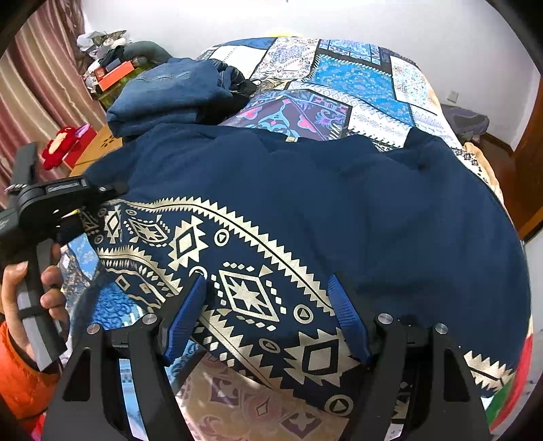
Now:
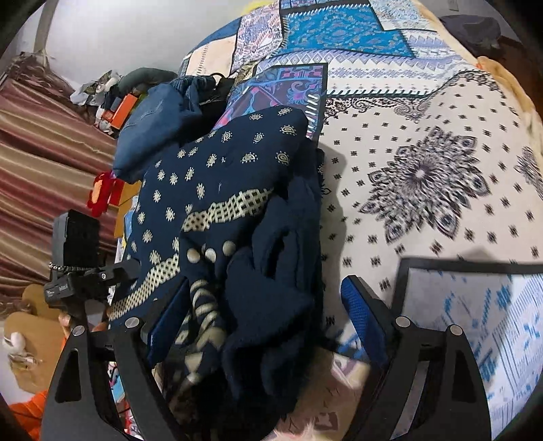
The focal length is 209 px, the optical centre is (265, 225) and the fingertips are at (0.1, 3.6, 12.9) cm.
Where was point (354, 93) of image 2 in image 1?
[369, 137]
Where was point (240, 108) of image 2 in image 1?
[269, 109]
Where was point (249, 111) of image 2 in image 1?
[278, 115]
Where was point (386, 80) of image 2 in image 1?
[393, 137]
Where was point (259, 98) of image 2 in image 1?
[289, 108]
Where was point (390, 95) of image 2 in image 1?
[395, 148]
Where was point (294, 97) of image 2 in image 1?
[321, 120]
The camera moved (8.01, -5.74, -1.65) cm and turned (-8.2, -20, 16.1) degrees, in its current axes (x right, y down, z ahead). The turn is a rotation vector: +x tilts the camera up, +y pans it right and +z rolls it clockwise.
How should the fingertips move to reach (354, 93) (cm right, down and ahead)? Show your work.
In image 1: (369, 137)
Lens distortion: noticeable, but triangulation still works here
Without the rotation = (369, 137) rotated by (8.2, 20, -16.1) degrees = (452, 18)
Shift in x = 452 - 354 = 98 px
Pixels from centre = 452 - 265 = 187 px
Depth = (focal length × move right - pixels from centre × move ahead) / shift = (209 × 8.01 - 187 × (-1.65)) / 98 = (1674.09 - (-308.55)) / 98 = 1982.64 / 98 = 20.2 cm
Right of the camera ≈ 11.0 cm
Down from the camera ≈ -16.1 cm
From the fingertips = (right, down, depth) - fingertips = (11.0, -16.1, 20.2) - (0.1, 3.6, 12.9) = (10.9, -19.7, 7.3) cm
Between the fingers? no
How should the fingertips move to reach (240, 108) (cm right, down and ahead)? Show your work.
In image 1: (269, 109)
Lens distortion: noticeable, but triangulation still works here
Without the rotation = (269, 109) rotated by (8.2, 20, -16.1) degrees = (306, 53)
Shift in x = 306 - 240 = 66 px
Pixels from centre = 306 - 265 = 41 px
Depth = (focal length × move right - pixels from centre × move ahead) / shift = (209 × 8.01 - 41 × (-1.65)) / 66 = (1674.09 - (-67.65)) / 66 = 1741.74 / 66 = 26.4 cm
Right of the camera ≈ -3.6 cm
Down from the camera ≈ -16.6 cm
From the fingertips = (right, down, depth) - fingertips = (-3.6, -16.6, 26.4) - (0.1, 3.6, 12.9) = (-3.7, -20.2, 13.5) cm
Between the fingers? no
